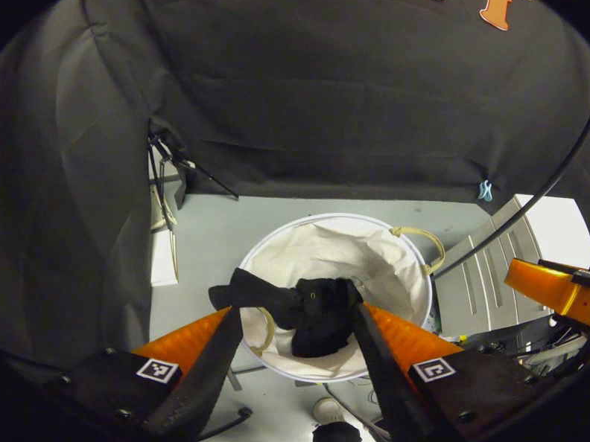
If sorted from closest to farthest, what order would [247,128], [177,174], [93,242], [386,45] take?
[386,45], [93,242], [247,128], [177,174]

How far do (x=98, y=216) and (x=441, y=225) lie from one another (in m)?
1.412

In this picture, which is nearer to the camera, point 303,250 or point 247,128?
point 303,250

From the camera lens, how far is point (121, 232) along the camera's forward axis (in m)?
0.672

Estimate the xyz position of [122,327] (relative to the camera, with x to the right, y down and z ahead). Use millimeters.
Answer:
(-629, 455, 620)

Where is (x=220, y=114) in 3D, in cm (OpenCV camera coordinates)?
(-25.3, -40.4, 70.5)

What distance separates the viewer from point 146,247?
81.5 cm

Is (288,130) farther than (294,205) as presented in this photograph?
No

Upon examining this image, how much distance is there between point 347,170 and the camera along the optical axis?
954mm

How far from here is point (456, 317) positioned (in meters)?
0.623

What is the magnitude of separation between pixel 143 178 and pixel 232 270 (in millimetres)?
519

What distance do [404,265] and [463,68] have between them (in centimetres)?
72.6

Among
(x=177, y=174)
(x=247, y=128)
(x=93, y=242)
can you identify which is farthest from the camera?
(x=177, y=174)

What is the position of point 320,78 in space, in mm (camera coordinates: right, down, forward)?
(76, -477, 584)

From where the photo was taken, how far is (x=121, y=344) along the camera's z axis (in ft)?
1.914

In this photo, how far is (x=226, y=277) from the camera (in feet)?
2.839

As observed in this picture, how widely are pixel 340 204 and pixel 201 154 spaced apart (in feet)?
2.136

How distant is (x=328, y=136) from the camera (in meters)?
0.796

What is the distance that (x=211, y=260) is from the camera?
90.4 centimetres

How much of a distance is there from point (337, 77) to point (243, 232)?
29.58 inches

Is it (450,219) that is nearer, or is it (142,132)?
(142,132)

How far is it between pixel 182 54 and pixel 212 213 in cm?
75.7

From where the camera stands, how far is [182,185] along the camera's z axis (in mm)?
990
